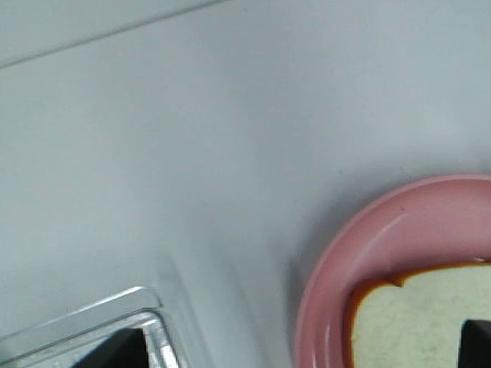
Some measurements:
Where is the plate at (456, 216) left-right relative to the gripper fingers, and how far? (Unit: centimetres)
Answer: right 9.9
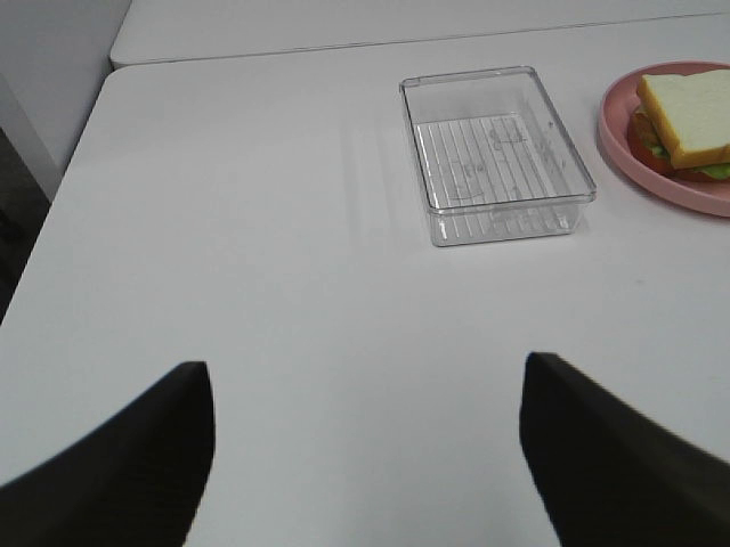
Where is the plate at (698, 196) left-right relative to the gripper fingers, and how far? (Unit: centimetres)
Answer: right 27.9
